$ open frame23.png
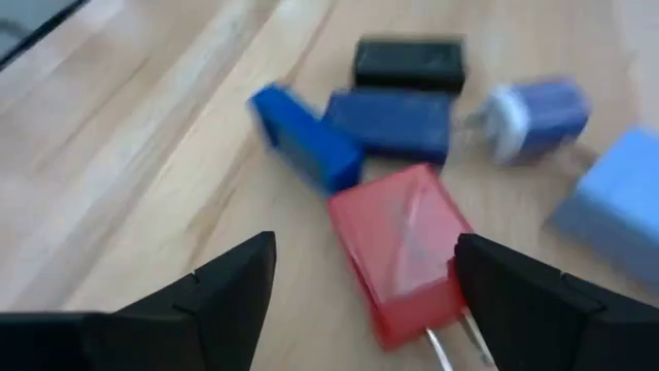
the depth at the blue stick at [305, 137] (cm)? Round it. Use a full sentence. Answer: The z-distance from the camera to the blue stick at [305, 137] is 14 cm.
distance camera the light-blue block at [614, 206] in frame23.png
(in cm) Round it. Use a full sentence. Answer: The camera is separated from the light-blue block at [614, 206] in frame23.png by 11 cm.
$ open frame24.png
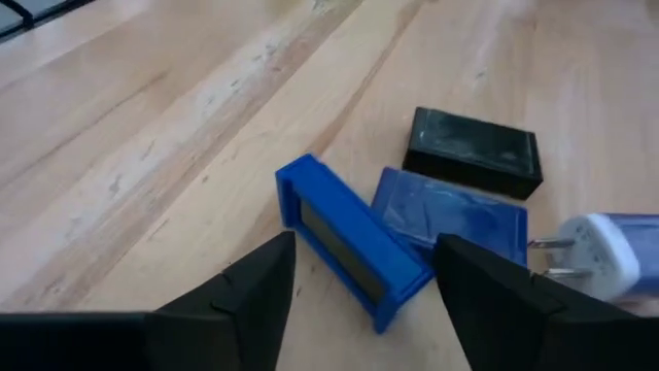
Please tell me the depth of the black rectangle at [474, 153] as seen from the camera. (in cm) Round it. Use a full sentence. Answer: The black rectangle at [474, 153] has a depth from the camera of 15 cm.
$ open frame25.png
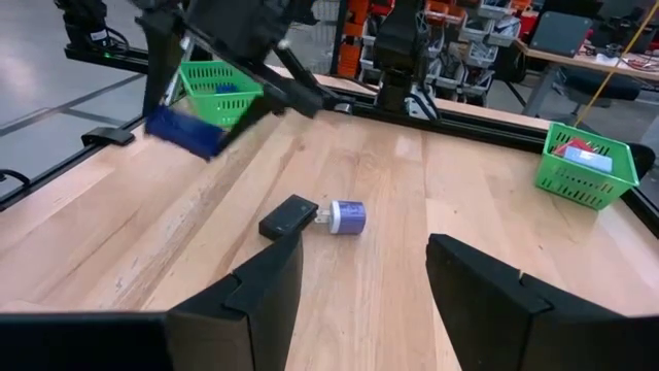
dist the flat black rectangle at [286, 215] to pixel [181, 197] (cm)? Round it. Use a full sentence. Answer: distance from the flat black rectangle at [286, 215] to pixel [181, 197] is roughly 12 cm
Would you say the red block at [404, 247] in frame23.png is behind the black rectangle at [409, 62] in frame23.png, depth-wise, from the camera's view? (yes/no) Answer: No
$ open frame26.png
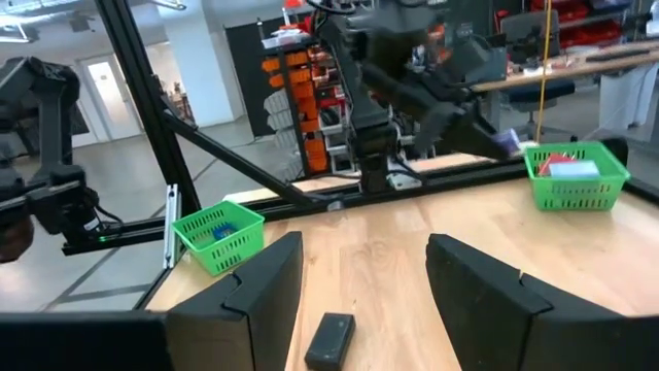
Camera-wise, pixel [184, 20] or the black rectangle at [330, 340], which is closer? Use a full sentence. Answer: Of the two, pixel [184, 20] and the black rectangle at [330, 340], the one nearest the camera is the black rectangle at [330, 340].
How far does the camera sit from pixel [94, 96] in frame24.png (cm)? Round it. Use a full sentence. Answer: Pixel [94, 96] in frame24.png has a depth from the camera of 19 cm.
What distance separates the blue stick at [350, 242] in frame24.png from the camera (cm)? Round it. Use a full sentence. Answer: The estimated depth of the blue stick at [350, 242] in frame24.png from the camera is 10 cm.
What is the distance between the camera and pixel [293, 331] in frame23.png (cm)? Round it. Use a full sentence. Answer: Measured from the camera, pixel [293, 331] in frame23.png is 13 cm away.
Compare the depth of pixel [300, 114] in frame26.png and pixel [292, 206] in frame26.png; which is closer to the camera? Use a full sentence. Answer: Comparing pixel [300, 114] in frame26.png with pixel [292, 206] in frame26.png, the nearer to the camera is pixel [292, 206] in frame26.png.
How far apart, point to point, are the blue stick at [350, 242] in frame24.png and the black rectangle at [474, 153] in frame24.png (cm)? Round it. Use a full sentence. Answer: The segment joining the blue stick at [350, 242] in frame24.png and the black rectangle at [474, 153] in frame24.png has a length of 9 cm.
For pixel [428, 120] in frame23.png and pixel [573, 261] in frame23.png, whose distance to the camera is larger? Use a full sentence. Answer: Between pixel [573, 261] in frame23.png and pixel [428, 120] in frame23.png, the one that lies farther from the camera is pixel [428, 120] in frame23.png.
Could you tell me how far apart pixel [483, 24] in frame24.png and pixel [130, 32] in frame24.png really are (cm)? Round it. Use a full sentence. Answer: Pixel [483, 24] in frame24.png and pixel [130, 32] in frame24.png sit about 27 cm from each other.
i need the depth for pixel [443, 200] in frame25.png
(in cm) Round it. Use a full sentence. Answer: Pixel [443, 200] in frame25.png lies at roughly 43 cm from the camera.
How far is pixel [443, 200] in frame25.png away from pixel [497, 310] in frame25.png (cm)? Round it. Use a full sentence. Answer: Measured point to point, pixel [443, 200] in frame25.png and pixel [497, 310] in frame25.png are 38 cm apart.
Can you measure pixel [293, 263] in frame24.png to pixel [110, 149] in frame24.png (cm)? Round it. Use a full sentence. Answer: The real-world distance between pixel [293, 263] in frame24.png and pixel [110, 149] in frame24.png is approximately 12 cm.
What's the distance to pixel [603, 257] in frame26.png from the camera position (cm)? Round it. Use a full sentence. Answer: Pixel [603, 257] in frame26.png sits 38 cm from the camera.
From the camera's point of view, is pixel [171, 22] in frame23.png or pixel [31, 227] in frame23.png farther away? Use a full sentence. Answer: Of pixel [31, 227] in frame23.png and pixel [171, 22] in frame23.png, the more distant from the viewpoint is pixel [171, 22] in frame23.png.
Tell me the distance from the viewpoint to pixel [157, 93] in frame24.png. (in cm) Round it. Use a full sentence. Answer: The image puts pixel [157, 93] in frame24.png at a depth of 19 cm.
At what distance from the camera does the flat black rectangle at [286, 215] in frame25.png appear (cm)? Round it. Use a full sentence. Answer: From the look of it, the flat black rectangle at [286, 215] in frame25.png is 35 cm from the camera.
